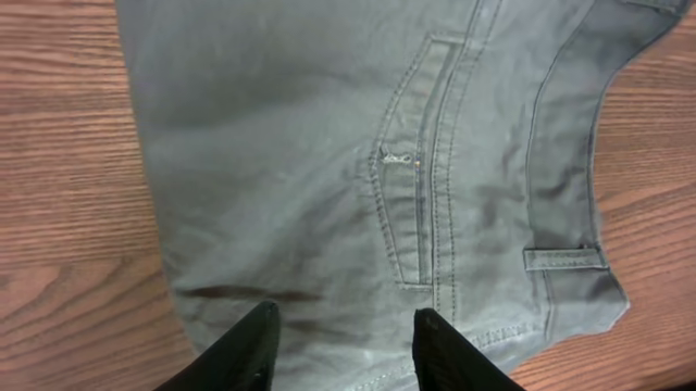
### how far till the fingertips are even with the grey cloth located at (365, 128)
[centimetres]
12.6

